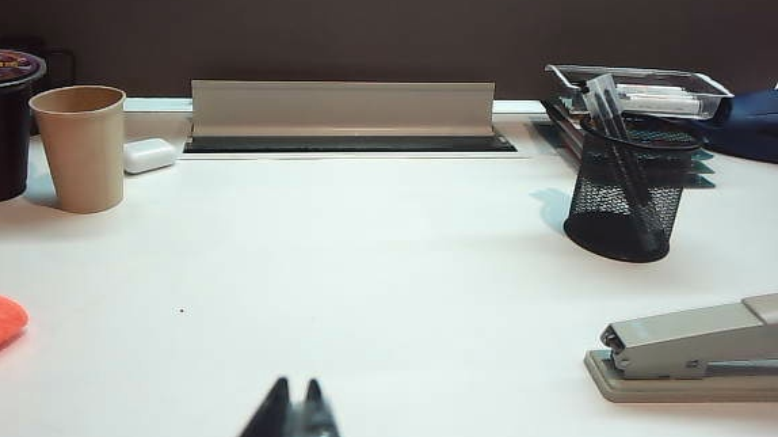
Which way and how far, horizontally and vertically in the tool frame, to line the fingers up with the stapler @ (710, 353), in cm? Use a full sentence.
Aligning the claw with the stapler @ (710, 353) in the gripper's own frame takes 20.4 centimeters to the right and 18.3 centimeters down.
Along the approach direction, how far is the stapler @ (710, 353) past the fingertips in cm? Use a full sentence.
Counting only the direction the gripper points, the stapler @ (710, 353) is ahead of the jaw tips by 18.4 centimeters.
